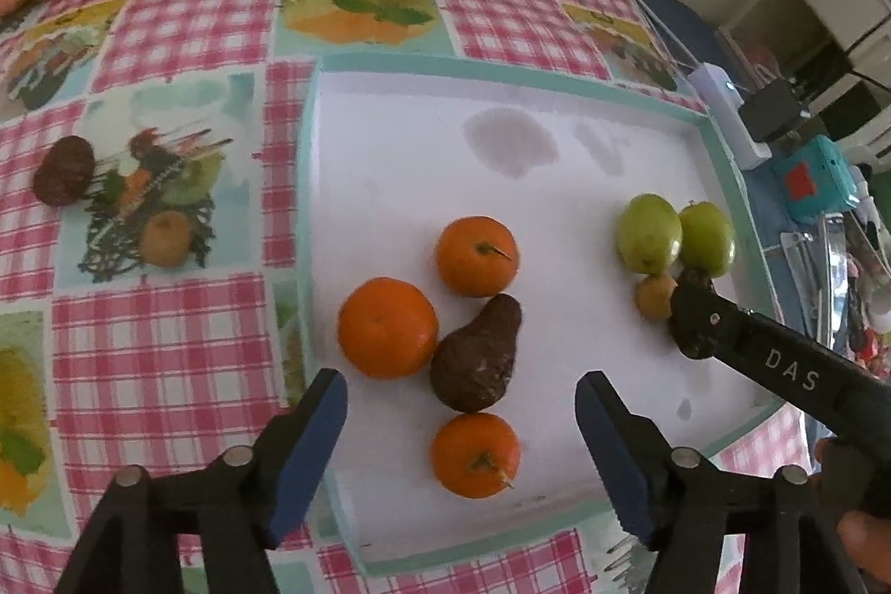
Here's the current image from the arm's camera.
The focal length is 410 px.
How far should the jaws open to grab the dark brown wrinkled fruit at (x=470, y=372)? Approx. 1.2 inches
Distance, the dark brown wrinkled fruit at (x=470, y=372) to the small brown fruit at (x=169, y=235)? Approx. 5.4 inches
